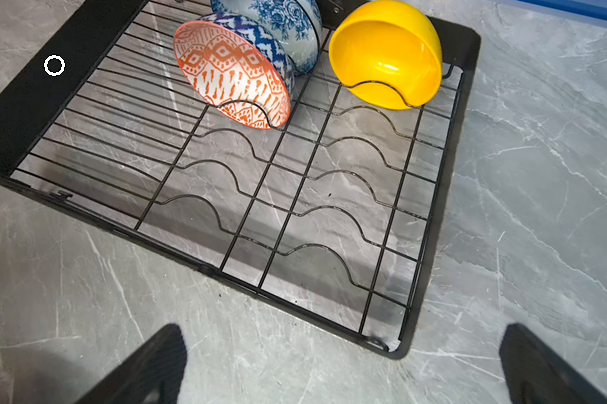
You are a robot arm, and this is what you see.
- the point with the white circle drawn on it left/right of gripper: left
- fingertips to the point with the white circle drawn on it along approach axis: 11 in
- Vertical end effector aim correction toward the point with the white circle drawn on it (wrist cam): up
